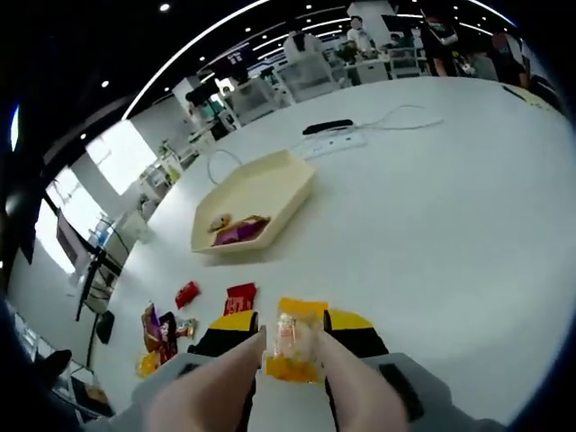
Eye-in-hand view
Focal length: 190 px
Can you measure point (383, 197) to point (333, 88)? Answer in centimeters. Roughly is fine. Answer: 159 cm
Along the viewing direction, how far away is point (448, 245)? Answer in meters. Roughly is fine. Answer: 0.13 m
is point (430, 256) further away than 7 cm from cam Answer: Yep
